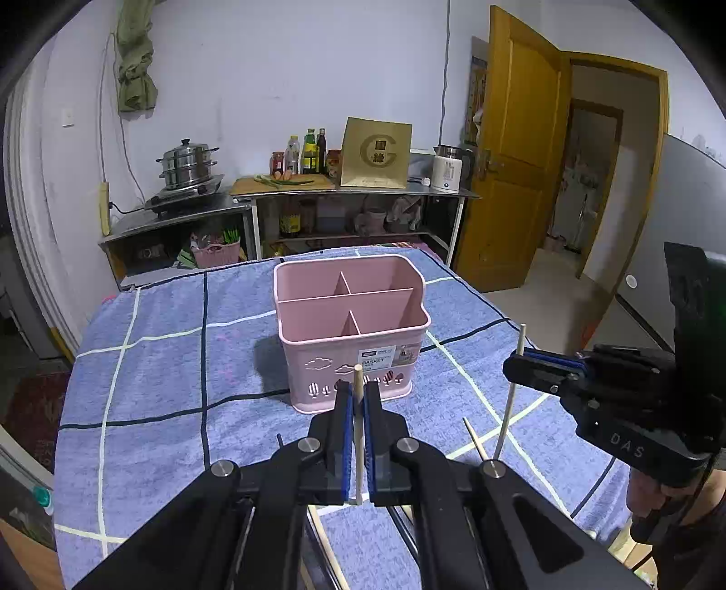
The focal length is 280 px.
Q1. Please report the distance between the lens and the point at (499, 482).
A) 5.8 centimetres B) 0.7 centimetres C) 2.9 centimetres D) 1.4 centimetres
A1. A

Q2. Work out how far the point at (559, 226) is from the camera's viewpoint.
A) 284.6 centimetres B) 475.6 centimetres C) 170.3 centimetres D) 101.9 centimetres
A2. A

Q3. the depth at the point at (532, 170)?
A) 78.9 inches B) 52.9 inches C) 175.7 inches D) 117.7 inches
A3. B

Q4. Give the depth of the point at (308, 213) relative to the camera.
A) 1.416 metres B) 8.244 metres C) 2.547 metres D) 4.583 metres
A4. A

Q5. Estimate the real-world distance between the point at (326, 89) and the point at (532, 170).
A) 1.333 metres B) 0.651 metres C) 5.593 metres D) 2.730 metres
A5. A

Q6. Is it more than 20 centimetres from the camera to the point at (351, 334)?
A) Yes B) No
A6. A

